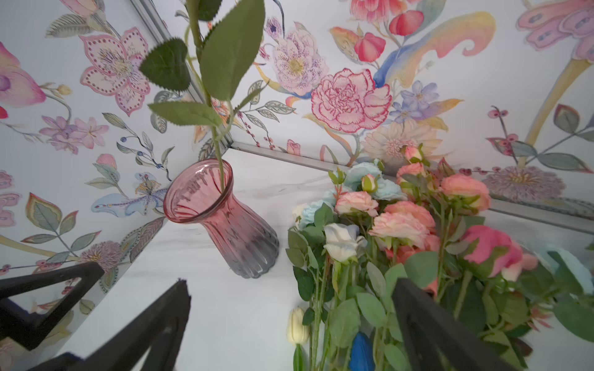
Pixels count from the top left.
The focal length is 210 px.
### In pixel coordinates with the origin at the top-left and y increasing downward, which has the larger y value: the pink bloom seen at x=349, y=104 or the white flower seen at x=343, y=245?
the white flower

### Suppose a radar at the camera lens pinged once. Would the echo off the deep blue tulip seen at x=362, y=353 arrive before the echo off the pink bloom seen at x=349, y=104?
yes

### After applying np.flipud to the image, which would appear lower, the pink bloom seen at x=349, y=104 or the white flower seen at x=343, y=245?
the pink bloom

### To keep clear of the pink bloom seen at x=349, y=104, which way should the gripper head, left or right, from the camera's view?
left

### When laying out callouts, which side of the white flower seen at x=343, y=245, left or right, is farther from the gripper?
right

